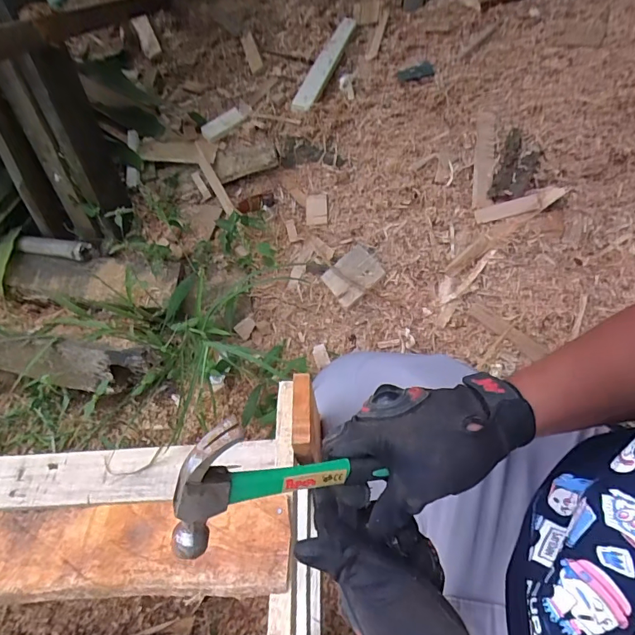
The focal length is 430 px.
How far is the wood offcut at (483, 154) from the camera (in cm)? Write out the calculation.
Edge pixels: (488, 111), (481, 208)
Real size ≈ 18.6 cm
Apparent size = √((488 − 481)² + (208 − 111)²) = 97 px
Distance = focal length × real size ÷ apparent size = 430 × 18.6 ÷ 97 = 82.5 cm
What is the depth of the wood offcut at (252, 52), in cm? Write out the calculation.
Edge pixels: (244, 32), (258, 72)
Real size ≈ 10.7 cm
Apparent size = √((258 − 244)² + (72 − 32)²) = 42 px
Distance = focal length × real size ÷ apparent size = 430 × 10.7 ÷ 42 = 109.5 cm
